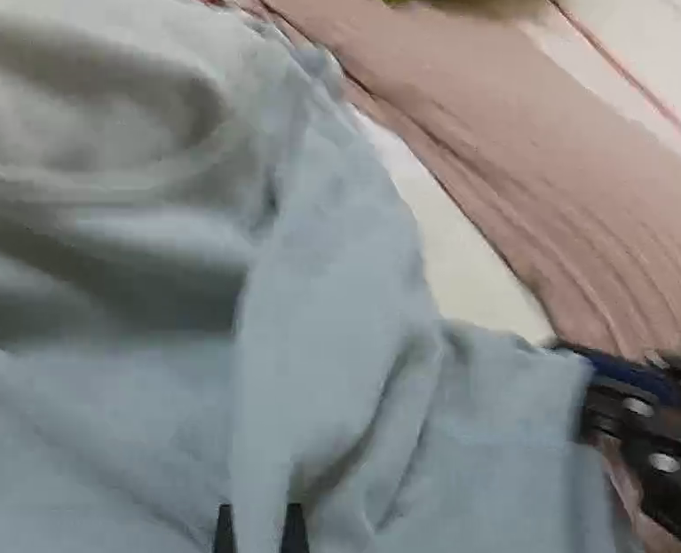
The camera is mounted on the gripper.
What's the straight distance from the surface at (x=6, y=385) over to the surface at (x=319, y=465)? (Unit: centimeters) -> 8.2 cm
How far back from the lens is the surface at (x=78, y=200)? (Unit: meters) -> 0.136 m
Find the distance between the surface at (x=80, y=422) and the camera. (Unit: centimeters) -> 12.1 cm
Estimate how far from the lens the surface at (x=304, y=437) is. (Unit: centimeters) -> 12.0 cm
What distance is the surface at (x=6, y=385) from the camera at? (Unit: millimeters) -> 118 mm
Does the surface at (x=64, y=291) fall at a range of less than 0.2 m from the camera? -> yes
